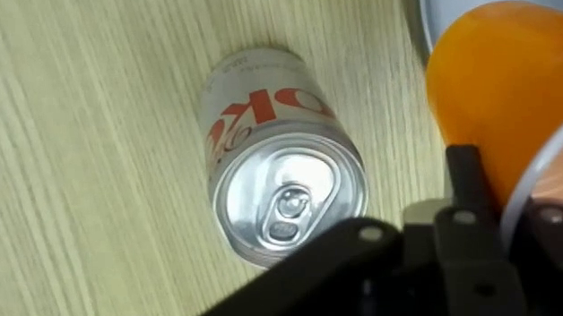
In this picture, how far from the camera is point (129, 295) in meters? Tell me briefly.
Around 0.368 m.

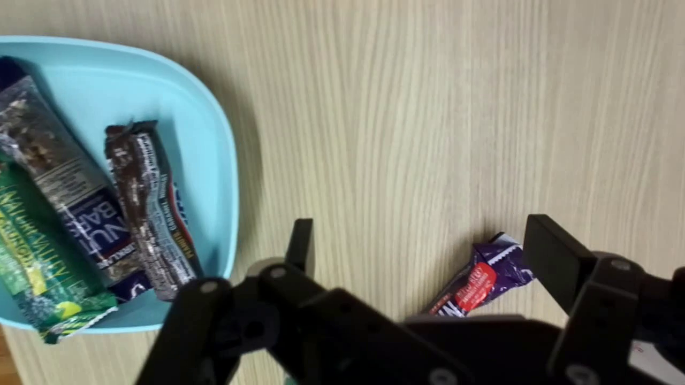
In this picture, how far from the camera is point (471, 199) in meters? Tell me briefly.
Around 0.303 m.

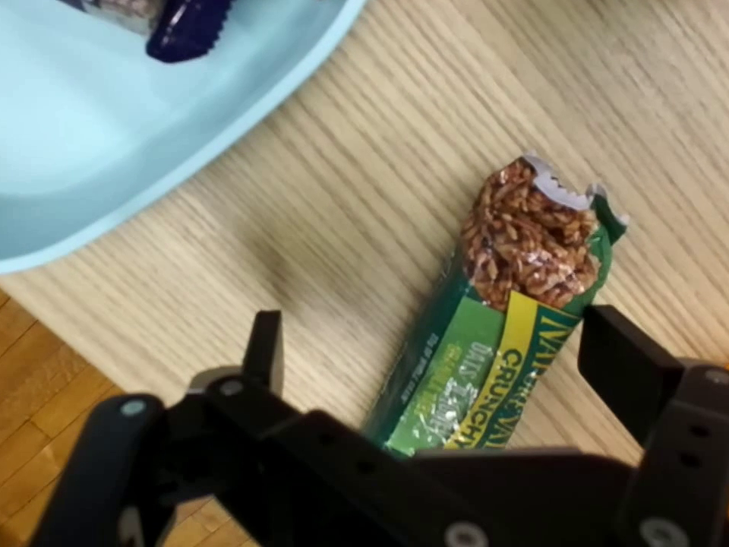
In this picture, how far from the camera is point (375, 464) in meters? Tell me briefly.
Around 0.086 m.

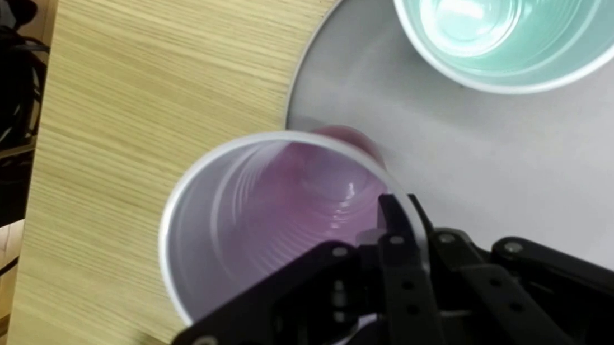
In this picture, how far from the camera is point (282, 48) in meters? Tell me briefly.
Around 0.287 m.

